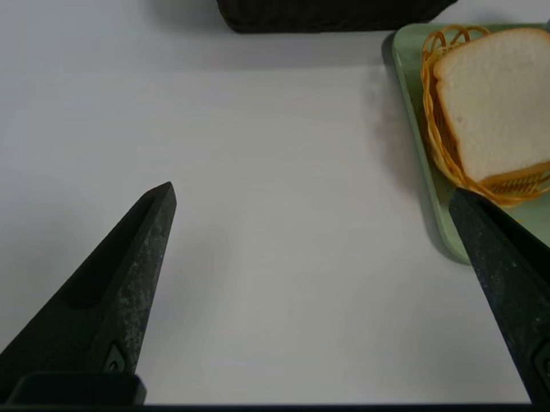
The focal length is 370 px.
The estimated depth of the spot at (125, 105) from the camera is 351 mm.
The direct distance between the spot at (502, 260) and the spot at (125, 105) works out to 344 mm.
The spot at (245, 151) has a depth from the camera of 338 mm.
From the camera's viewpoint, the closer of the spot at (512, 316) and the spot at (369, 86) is the spot at (512, 316).
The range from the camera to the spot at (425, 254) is 308 mm.
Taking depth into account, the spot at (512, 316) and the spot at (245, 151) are 272 mm apart.
